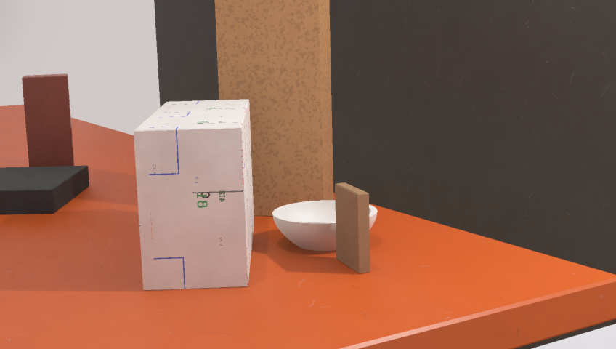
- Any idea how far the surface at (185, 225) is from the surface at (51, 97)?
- 17.5 inches.
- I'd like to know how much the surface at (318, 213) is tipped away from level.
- 62 deg.
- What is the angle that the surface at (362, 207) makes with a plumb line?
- 0 deg.
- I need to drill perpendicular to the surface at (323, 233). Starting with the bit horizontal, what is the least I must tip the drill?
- 25 deg.
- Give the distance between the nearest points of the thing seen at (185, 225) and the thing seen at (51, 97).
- 10.2 inches.
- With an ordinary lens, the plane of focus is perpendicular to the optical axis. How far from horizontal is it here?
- 80 deg.
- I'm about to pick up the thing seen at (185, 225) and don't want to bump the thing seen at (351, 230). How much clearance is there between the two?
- 2.5 inches.
